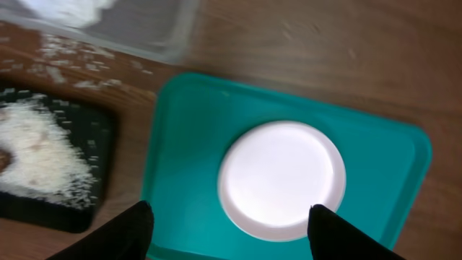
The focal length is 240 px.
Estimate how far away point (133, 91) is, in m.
0.329
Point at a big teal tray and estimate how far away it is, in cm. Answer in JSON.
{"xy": [211, 108], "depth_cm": 33.4}
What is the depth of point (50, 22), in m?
0.303
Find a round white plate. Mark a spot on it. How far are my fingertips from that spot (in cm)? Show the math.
Where the fingertips would meet: pixel (230, 214), depth ~ 9.5 cm
Round white plate: pixel (283, 169), depth ~ 35.6 cm
Ahead = object depth - fingertip depth = 35.6 - 9.5 = 26.1 cm
Right of the fingertips ~ 7.7 cm
Down from the fingertips ~ 2.4 cm
Straight-line distance = sqrt(ahead**2 + right**2 + down**2) = sqrt(26.1**2 + 7.7**2 + 2.4**2) = 27.3 cm
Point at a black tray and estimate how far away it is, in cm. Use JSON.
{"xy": [92, 126], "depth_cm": 33.6}
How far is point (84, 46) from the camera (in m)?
0.314
